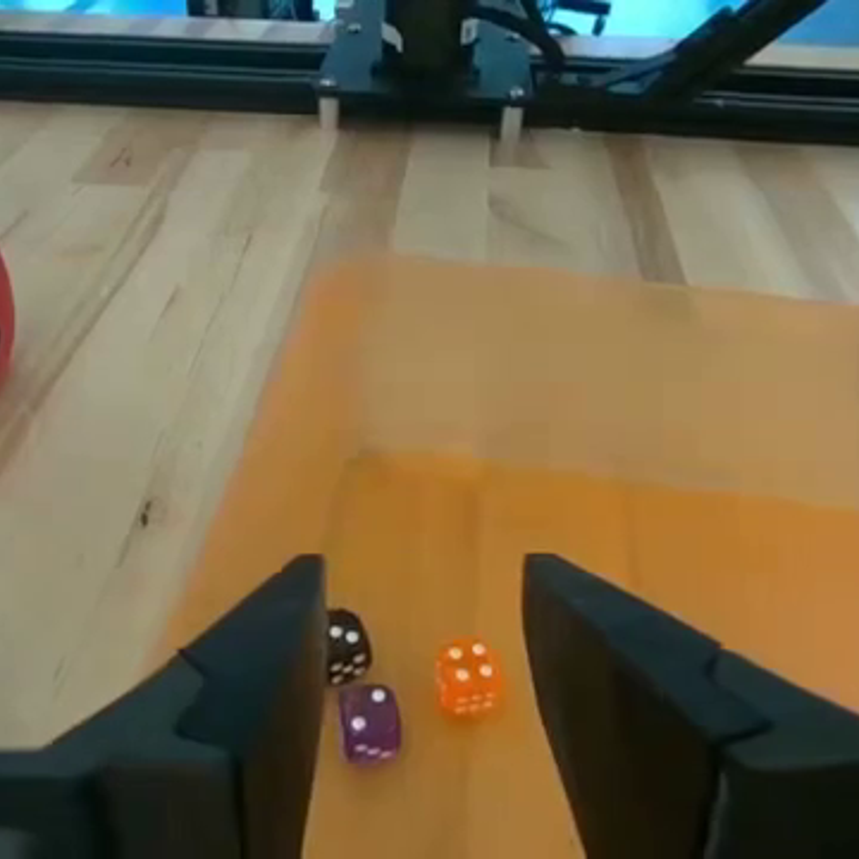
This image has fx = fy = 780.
(1) Say right or left: where is the orange die at (466,659) relative to the gripper jaws in the photo?
Solution: right
(2) Does the tiny purple die at (366,702) fall outside a 17 cm radius around the gripper's fingertips?
Solution: no
